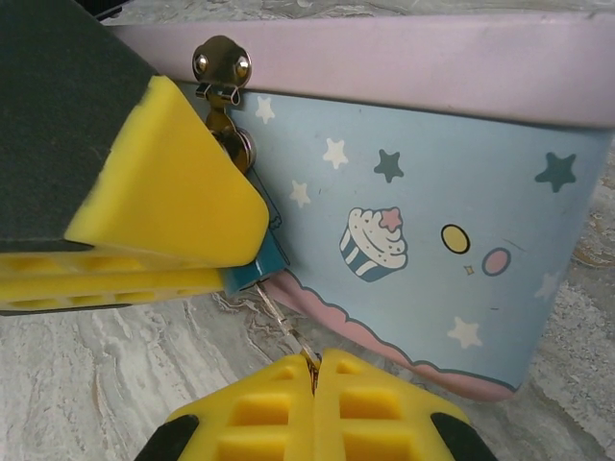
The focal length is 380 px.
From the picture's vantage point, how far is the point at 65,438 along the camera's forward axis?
0.175 meters

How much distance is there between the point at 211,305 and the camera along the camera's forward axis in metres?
0.205

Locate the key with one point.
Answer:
(283, 322)

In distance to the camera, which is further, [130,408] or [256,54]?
[130,408]

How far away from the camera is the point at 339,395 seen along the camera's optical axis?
0.233 ft

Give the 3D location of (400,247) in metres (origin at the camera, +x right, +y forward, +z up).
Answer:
(0.022, 0.090, -0.004)

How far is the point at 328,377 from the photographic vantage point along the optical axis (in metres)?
0.078

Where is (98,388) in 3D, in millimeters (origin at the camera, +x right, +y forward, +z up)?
(-106, 187, -80)

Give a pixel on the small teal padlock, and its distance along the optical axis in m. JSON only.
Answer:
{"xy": [260, 262], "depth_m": 0.104}

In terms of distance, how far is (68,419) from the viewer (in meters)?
0.180

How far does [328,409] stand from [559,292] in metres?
0.159

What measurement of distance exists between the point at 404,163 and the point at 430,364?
0.166ft

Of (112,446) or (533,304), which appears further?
(112,446)

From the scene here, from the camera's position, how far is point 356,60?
3.14 inches

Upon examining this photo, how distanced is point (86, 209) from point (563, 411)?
178 millimetres

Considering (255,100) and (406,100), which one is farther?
(255,100)

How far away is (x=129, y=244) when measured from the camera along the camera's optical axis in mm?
60

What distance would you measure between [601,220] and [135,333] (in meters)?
0.256

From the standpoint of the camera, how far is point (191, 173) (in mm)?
70
